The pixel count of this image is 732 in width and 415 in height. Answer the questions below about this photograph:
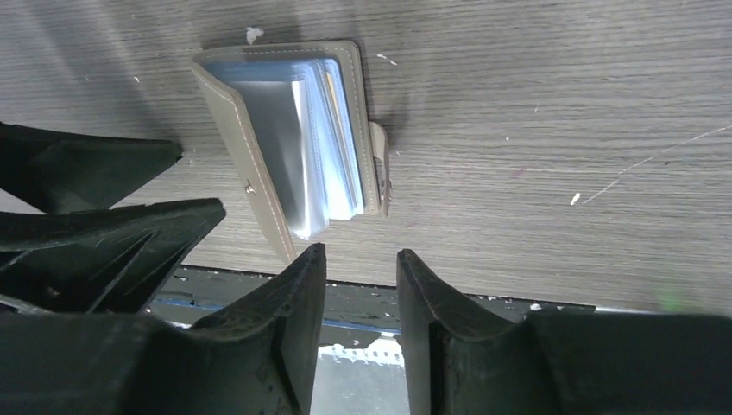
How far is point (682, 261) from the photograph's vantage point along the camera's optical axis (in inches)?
8.42

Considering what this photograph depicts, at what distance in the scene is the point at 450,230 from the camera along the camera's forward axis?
237 millimetres

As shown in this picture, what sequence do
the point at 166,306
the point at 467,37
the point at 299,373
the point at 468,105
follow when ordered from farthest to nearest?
the point at 166,306
the point at 468,105
the point at 467,37
the point at 299,373

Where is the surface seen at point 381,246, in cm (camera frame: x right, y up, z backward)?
(1.0, -2.6, -26.3)

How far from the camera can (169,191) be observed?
0.272 metres

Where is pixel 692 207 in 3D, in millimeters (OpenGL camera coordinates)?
(166, 1, -189)

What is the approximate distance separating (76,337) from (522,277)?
0.845 ft

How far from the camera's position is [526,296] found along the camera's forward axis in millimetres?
265

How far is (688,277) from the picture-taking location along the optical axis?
22.1cm

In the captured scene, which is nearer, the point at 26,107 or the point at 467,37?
the point at 467,37

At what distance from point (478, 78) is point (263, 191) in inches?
4.26

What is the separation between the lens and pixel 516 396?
0.119 ft

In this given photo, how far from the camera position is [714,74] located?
0.483 ft

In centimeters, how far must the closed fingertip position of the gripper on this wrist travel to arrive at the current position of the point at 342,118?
7.3

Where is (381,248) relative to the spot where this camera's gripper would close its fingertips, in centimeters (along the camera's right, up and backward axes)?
(1.2, -1.1, -11.4)

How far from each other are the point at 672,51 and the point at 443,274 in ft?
0.580

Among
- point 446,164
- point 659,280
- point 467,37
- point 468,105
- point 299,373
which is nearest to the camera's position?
point 299,373

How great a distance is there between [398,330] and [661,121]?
0.810 feet

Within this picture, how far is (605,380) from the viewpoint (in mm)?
31

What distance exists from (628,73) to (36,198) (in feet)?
0.963

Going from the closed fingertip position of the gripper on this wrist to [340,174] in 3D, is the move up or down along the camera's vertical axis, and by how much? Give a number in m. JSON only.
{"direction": "up", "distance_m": 0.035}

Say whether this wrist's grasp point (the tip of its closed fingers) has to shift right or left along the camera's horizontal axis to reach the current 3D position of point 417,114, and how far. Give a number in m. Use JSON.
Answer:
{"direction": "right", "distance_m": 0.028}

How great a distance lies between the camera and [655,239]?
0.207 m

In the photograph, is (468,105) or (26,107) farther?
(26,107)

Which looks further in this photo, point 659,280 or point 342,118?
point 659,280

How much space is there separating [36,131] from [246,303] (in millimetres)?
186

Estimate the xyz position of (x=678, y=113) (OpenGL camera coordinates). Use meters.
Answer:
(0.134, 0.041, -0.159)
